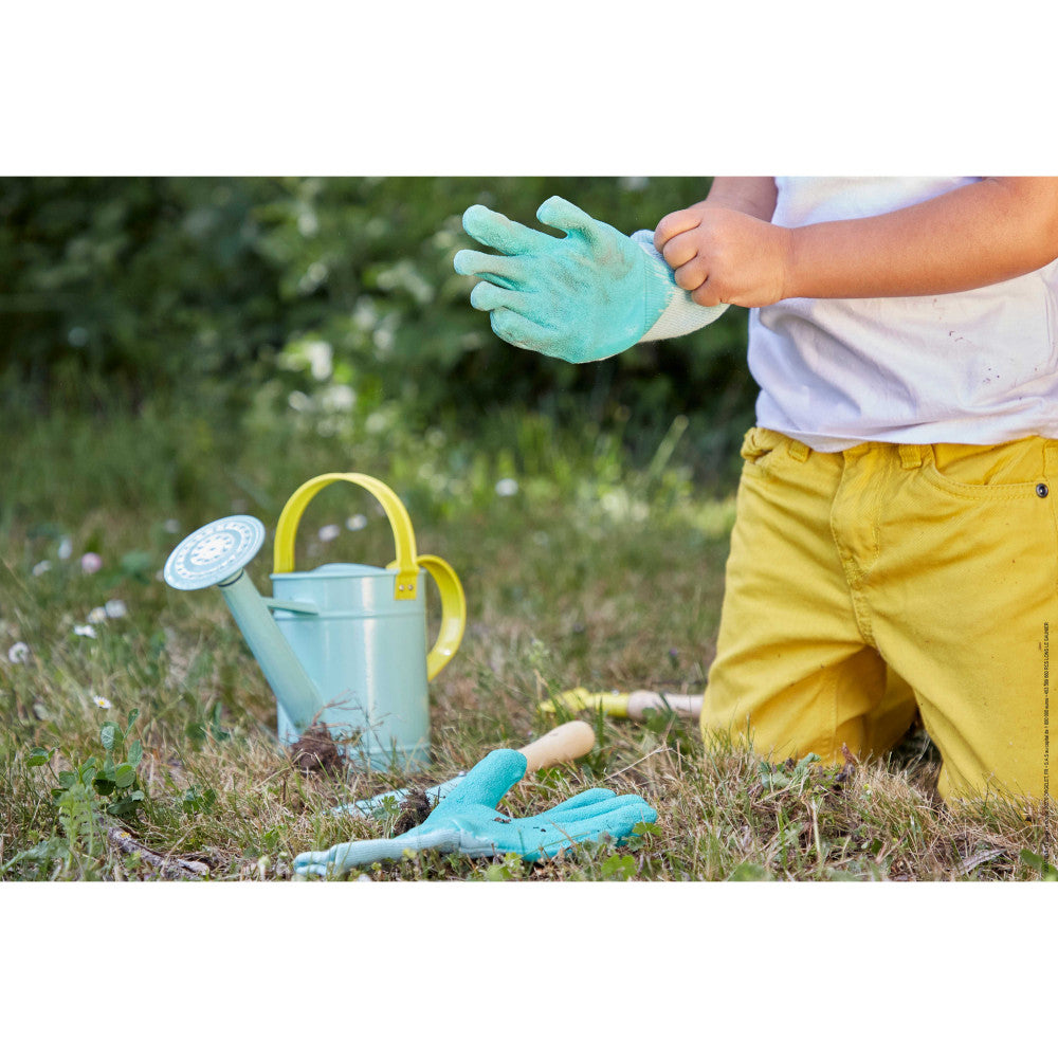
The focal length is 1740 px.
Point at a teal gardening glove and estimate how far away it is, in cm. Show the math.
Pixel: (491, 825)
Opposite edges: (294, 860), (643, 800)
Size in the image = √((643 - 294)² + (860 - 800)²) = 354 px
True size ≈ 17.2 cm
Distance = focal length · true size / size in the image = 1740 · 17.2 / 354 = 84.5 cm
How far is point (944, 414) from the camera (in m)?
0.911
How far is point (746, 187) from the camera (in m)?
1.001
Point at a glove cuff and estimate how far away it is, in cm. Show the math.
Pixel: (669, 298)
Opposite edges: (635, 233), (687, 333)
Size in the image = √((687 - 635)² + (333 - 233)²) = 113 px
True size ≈ 5.6 cm
Distance = focal length · true size / size in the image = 1740 · 5.6 / 113 = 86.2 cm
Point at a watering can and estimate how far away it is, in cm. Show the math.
Pixel: (335, 626)
Opposite edges: (219, 518), (429, 717)
Size in the image = √((429 - 219)² + (717 - 518)²) = 289 px
True size ≈ 16.3 cm
Distance = focal length · true size / size in the image = 1740 · 16.3 / 289 = 98.1 cm
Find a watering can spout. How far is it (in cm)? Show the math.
Pixel: (247, 606)
Opposite edges: (202, 528), (312, 721)
Size in the image = √((312 - 202)² + (721 - 528)²) = 222 px
True size ≈ 12.0 cm
Distance = focal length · true size / size in the image = 1740 · 12.0 / 222 = 94.1 cm
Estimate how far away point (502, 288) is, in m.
0.831
